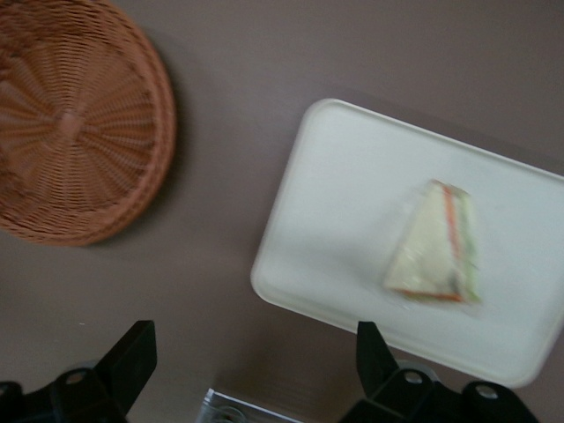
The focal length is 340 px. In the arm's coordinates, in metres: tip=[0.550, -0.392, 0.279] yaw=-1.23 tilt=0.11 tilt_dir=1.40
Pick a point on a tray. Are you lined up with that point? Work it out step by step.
Tray: pixel (361, 165)
Going straight down, the gripper lands at: (293, 233)
Offset right in the image ≈ 0.082 m
Offset up in the image ≈ 0.084 m
Image right, in the arm's axes = (cos(yaw), sin(yaw)) = (cos(-1.23), sin(-1.23)) = (0.334, -0.942)
Image up, in the arm's axes = (-sin(yaw), cos(yaw)) = (0.942, 0.334)
Move = offset right × image right + offset up × image up = 0.082 × (0.334, -0.942) + 0.084 × (0.942, 0.334) = (0.107, -0.049) m
New position = tip + move = (0.550, -0.392) + (0.107, -0.049) = (0.657, -0.441) m
Distance to move = √(0.107² + (-0.049)²) = 0.118 m
Lined up (within 0.02 m)? 0.118 ≥ 0.02, so no
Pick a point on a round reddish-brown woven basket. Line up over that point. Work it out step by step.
Round reddish-brown woven basket: pixel (89, 119)
Going straight down, the gripper lands at: (293, 233)
Offset right in the image ≈ -0.254 m
Offset up in the image ≈ 0.144 m
Image right, in the arm's axes = (cos(yaw), sin(yaw)) = (cos(-1.23), sin(-1.23)) = (0.334, -0.942)
Image up, in the arm's axes = (-sin(yaw), cos(yaw)) = (0.942, 0.334)
Move = offset right × image right + offset up × image up = -0.254 × (0.334, -0.942) + 0.144 × (0.942, 0.334) = (0.051, 0.287) m
New position = tip + move = (0.550, -0.392) + (0.051, 0.287) = (0.601, -0.105) m
Distance to move = √(0.051² + 0.287²) = 0.291 m
Lined up before the move (within 0.02 m)? 0.291 ≥ 0.02, so no
